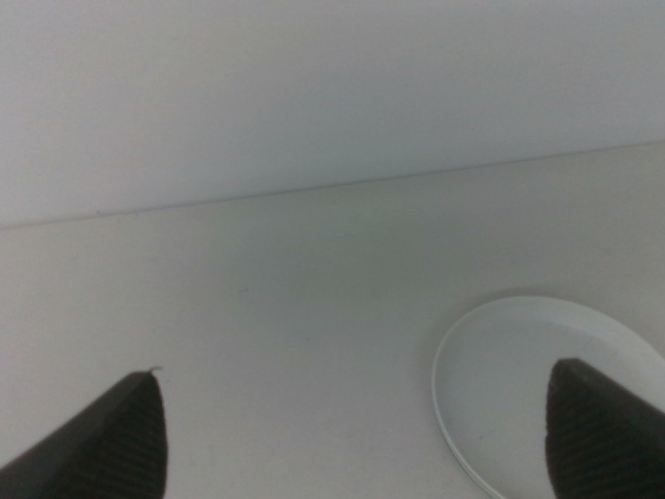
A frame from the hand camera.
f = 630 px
<question>Of the point at (237,182) and the point at (450,469), which is a longer way from the camera?</question>
<answer>The point at (237,182).</answer>
<question>So how far is the point at (254,284) from the point at (412,294)? Give it in m.</question>
<answer>Approx. 0.138 m.</answer>
<question>Tell me how far into the scene the point at (642,209) sits, measured from the camera. Give it in m.</question>
<answer>Approx. 0.615 m.</answer>
<question>Camera-to-point at (215,348) range? Give it in m.</question>
<answer>Approx. 0.502 m.</answer>
<question>Let me know the depth of the point at (254,284). Give it in m.</question>
<answer>Approx. 0.547 m.</answer>
<question>How distant is the point at (642,209) from the point at (450,469)? Give it in m.</question>
<answer>Approx. 0.345 m.</answer>
<question>how far away is the point at (178,112) from the camera in this shot
Give it in m.</question>
<answer>Approx. 0.542 m.</answer>
<question>distance the point at (178,112) and the point at (237,182)
Give it in m.</question>
<answer>Approx. 0.097 m.</answer>
